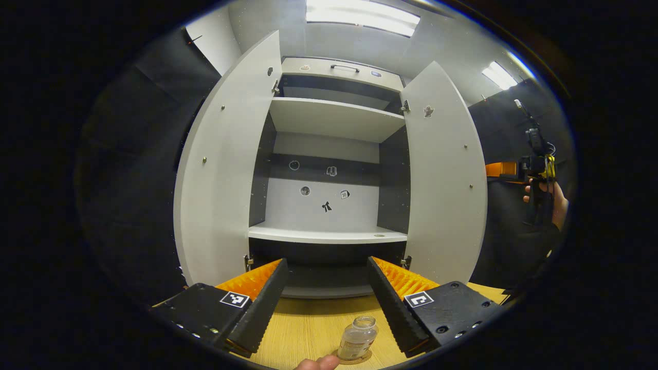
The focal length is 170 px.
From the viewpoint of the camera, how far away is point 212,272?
0.16 meters

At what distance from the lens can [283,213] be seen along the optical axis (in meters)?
0.64

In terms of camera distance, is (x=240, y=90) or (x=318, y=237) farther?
(x=318, y=237)

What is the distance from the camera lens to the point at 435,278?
28.9 centimetres

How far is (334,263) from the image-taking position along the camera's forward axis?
0.68 m

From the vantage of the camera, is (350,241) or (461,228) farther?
(350,241)

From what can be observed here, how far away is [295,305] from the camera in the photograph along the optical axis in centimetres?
46.0

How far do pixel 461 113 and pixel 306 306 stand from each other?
2.700 feet

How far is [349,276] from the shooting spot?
0.55m

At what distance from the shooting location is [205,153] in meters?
0.16

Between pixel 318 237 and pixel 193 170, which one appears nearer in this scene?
pixel 193 170

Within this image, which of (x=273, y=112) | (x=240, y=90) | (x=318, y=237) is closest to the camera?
(x=240, y=90)

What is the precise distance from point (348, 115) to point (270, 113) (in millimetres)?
267

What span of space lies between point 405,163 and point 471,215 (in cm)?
31.7

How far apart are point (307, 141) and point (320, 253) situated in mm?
541

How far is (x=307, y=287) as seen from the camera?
0.43 metres

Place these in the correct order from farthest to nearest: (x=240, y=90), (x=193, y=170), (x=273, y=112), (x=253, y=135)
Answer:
1. (x=273, y=112)
2. (x=253, y=135)
3. (x=240, y=90)
4. (x=193, y=170)

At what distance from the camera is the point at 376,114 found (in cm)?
48.7

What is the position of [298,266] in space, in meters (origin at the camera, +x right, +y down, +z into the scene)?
(-0.141, 0.367, 0.608)

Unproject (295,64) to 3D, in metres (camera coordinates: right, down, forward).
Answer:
(-0.138, -0.530, 0.446)

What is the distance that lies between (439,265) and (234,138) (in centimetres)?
52.5

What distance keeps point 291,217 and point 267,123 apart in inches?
16.28

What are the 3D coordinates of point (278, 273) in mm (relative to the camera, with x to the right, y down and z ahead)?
(-46, 82, 119)
